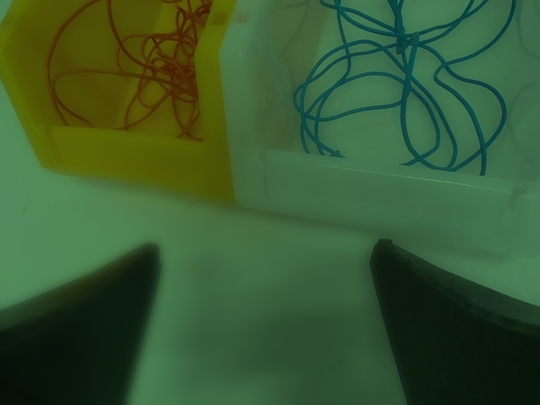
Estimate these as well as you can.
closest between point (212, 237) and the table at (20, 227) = point (212, 237)
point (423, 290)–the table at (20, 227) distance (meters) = 0.24
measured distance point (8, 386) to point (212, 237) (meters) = 0.13
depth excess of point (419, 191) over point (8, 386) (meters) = 0.06
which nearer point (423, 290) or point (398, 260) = point (423, 290)
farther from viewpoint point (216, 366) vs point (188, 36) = point (188, 36)
